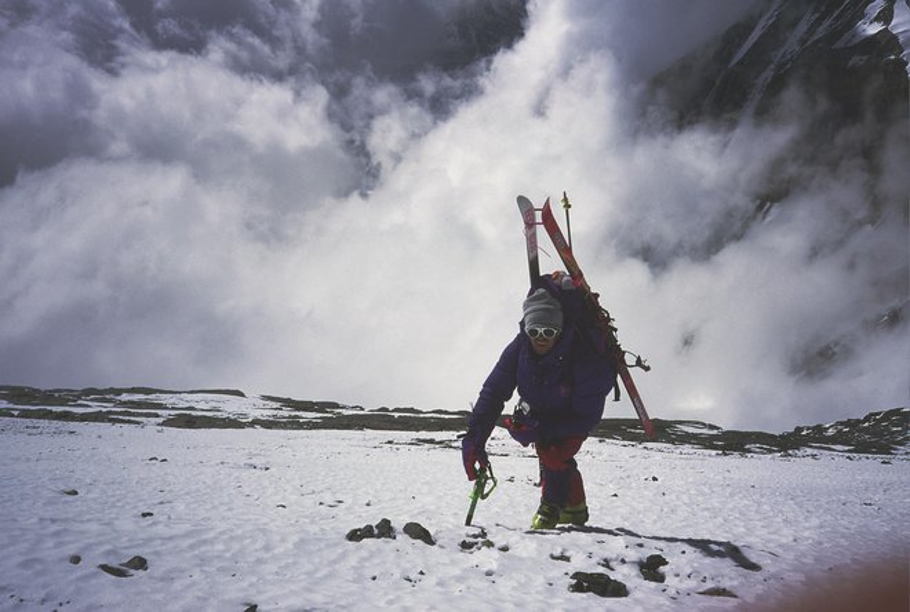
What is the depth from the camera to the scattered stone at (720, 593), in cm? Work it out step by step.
Edge pixels: (697, 593), (738, 596)
Real span across the view ≈ 36.5 cm
Apparent span = √((738 − 697)² + (596 − 593)²) = 41 px
Focal length ≈ 460 px
Distance = focal length × real span / apparent span = 460 × 36.5 / 41 = 409.5 cm
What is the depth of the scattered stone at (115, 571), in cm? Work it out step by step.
Edge pixels: (98, 568), (132, 573)
Real span across the view ≈ 32.6 cm
Apparent span = √((132 − 98)² + (573 − 568)²) = 34 px
Distance = focal length × real span / apparent span = 460 × 32.6 / 34 = 441.1 cm
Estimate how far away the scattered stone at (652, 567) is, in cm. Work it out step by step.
Edge pixels: (638, 564), (667, 564)
Real span across the view ≈ 30.1 cm
Apparent span = 667 − 638 = 29 px
Distance = focal length × real span / apparent span = 460 × 30.1 / 29 = 477.4 cm
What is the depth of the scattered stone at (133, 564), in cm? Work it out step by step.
Edge pixels: (120, 565), (148, 564)
Real span across the view ≈ 27.6 cm
Apparent span = √((148 − 120)² + (565 − 564)²) = 28 px
Distance = focal length × real span / apparent span = 460 × 27.6 / 28 = 453.4 cm
